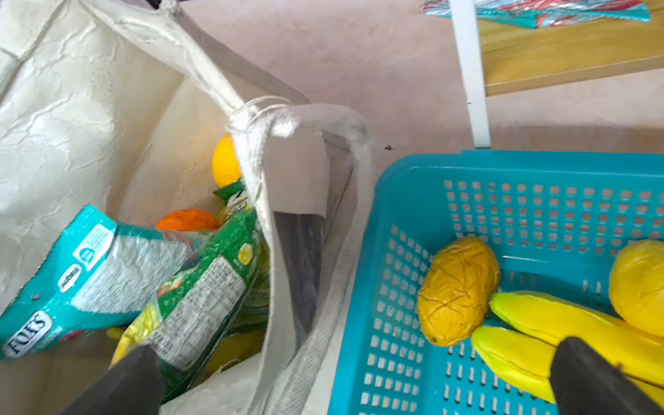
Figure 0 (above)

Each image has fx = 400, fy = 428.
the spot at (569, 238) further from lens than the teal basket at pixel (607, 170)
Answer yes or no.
Yes.
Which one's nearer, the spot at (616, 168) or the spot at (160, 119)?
The spot at (616, 168).
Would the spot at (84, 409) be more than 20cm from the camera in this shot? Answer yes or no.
No.
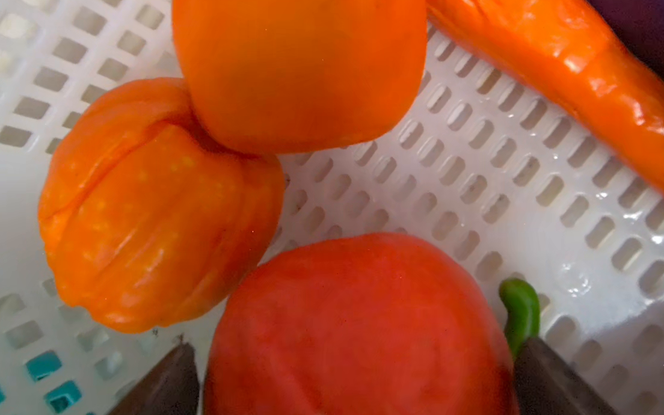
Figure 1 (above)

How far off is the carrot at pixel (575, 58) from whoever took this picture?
Roughly 10cm.
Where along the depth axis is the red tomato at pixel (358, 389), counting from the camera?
Roughly 8cm.
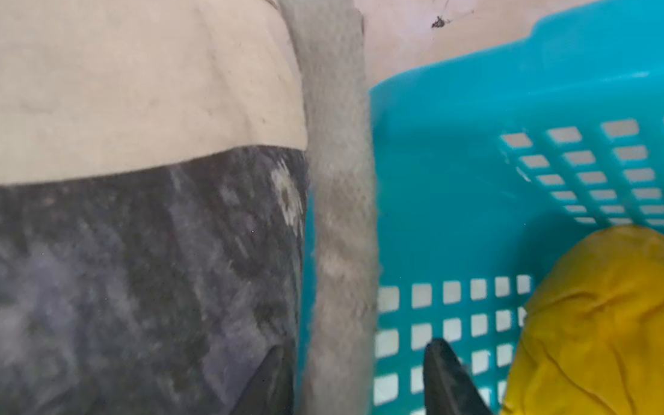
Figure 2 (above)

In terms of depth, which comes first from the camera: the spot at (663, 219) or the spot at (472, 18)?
The spot at (663, 219).
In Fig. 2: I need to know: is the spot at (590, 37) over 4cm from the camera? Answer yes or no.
Yes.
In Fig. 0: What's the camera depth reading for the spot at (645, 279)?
Roughly 26cm.
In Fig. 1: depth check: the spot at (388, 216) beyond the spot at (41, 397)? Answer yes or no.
Yes.
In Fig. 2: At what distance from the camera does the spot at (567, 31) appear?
Roughly 7cm.
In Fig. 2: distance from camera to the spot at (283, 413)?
Roughly 9cm.
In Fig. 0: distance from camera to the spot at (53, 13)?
Roughly 27cm.
